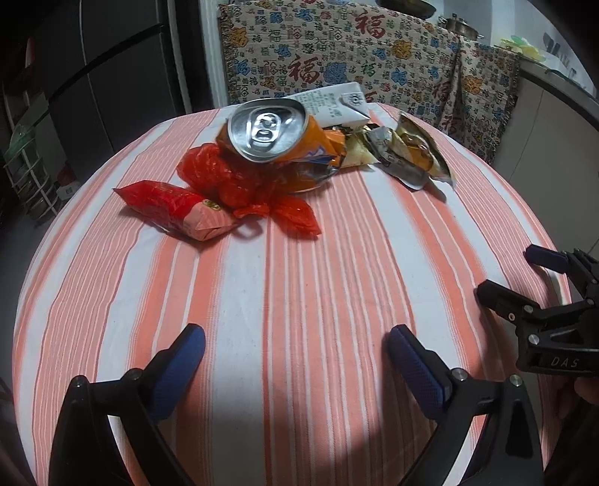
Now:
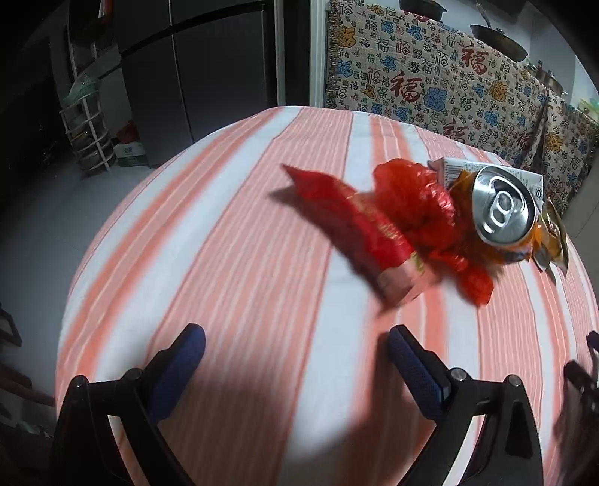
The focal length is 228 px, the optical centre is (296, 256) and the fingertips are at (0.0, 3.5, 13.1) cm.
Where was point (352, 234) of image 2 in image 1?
[164, 211]
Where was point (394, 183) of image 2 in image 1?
[184, 166]
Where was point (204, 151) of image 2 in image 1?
[89, 187]
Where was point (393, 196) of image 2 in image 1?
[189, 175]
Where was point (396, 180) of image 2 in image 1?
[185, 164]
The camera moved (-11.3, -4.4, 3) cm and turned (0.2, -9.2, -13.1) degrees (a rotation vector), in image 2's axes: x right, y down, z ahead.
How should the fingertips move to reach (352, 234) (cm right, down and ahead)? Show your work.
In image 1: (164, 211)
Lens distortion: too large to triangulate
Depth by eye ≈ 13.6 cm
Right of the camera = (x − centre x) × depth / focal length = (352 − 296) × 13.6 / 228 = 3.3 cm
Down from the camera = (y − centre y) × depth / focal length = (234 − 256) × 13.6 / 228 = -1.3 cm
From the fingertips = (right, down, depth) − fingertips = (3.3, -1.3, 13.6) − (0.0, 3.5, 13.1) = (3.3, -4.8, 0.5) cm
If I closed now, would that point be between the fingertips? no
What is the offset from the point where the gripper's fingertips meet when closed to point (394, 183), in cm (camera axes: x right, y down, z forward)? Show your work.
In image 1: (184, 166)
Lens distortion: too large to triangulate
Depth by eye ≈ 13.9 cm
Right of the camera ≈ 6.6 cm
Down from the camera ≈ -5.0 cm
From the fingertips = (right, down, depth) − fingertips = (6.6, -5.0, 13.9) − (0.0, 3.5, 13.1) = (6.6, -8.5, 0.8) cm
If I closed now, would that point be between the fingertips? no
